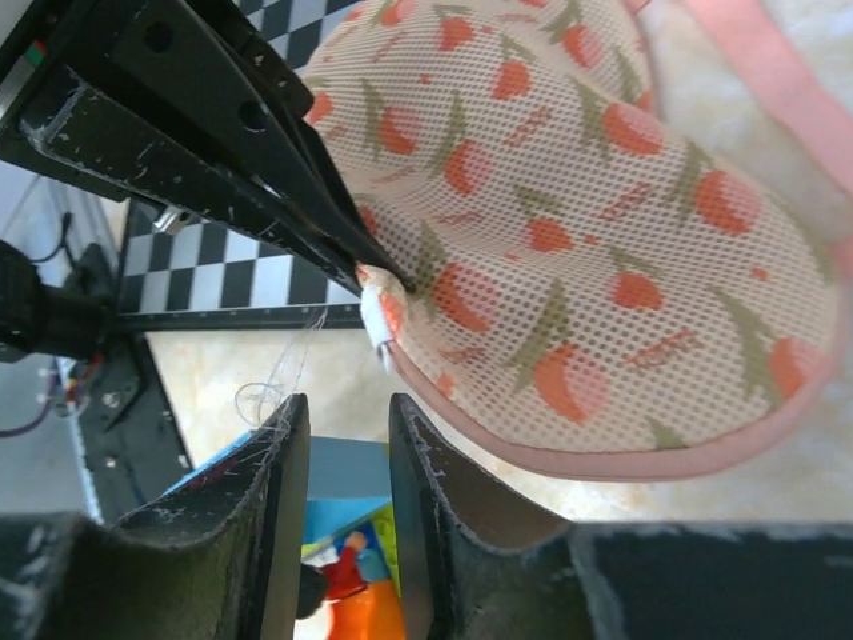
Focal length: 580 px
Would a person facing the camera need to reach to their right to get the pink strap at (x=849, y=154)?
no

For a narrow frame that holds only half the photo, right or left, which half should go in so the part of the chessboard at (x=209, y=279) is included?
left

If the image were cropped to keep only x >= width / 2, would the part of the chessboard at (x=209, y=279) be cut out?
yes

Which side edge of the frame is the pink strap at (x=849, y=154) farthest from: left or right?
left

